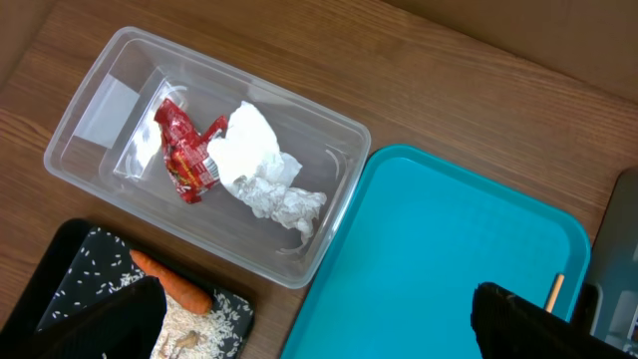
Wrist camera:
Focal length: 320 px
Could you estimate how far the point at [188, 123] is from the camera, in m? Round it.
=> It's 0.42 meters away.
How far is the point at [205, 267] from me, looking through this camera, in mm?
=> Approximately 428 millimeters.
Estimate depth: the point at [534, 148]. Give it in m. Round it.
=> 0.44 meters from the camera.
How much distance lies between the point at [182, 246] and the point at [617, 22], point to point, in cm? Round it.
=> ~58 centimeters
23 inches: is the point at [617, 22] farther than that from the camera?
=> No.
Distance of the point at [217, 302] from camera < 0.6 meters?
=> Yes.
